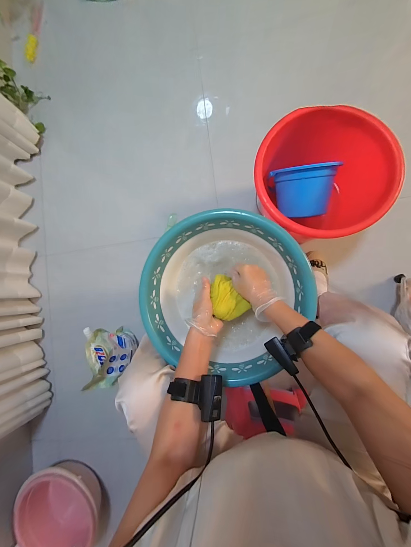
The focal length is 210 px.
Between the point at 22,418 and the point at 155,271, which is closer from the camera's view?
the point at 155,271

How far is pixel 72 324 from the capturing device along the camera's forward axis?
100.5 centimetres

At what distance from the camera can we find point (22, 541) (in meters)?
0.79

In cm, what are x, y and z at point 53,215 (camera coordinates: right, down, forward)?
(-71.8, -27.4, 100.5)

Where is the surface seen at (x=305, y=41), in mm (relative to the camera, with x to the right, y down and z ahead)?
(622, -1440, 1326)

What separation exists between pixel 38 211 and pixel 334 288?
1.35 meters

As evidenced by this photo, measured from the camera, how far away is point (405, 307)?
704mm

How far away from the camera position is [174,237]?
49.6 cm

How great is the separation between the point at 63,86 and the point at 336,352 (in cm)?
155.1

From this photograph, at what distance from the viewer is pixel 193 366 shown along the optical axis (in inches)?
15.63

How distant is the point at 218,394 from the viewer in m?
0.36

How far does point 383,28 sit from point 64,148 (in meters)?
1.67

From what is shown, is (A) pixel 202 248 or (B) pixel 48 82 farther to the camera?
(B) pixel 48 82

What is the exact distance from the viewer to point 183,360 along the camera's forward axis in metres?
0.41

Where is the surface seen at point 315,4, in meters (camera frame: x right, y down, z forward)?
(0.639, -1.559, 1.236)

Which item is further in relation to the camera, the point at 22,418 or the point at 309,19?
the point at 309,19

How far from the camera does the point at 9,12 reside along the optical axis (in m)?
1.11

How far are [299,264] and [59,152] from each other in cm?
120.8

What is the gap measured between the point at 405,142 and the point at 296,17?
108.8 cm

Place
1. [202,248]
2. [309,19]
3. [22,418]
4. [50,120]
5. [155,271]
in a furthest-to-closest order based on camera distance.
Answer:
1. [309,19]
2. [50,120]
3. [22,418]
4. [202,248]
5. [155,271]

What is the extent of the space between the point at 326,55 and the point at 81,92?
1.43 meters

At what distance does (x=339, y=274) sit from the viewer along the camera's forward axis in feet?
2.73

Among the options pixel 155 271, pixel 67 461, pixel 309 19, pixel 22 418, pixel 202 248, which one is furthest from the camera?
pixel 309 19
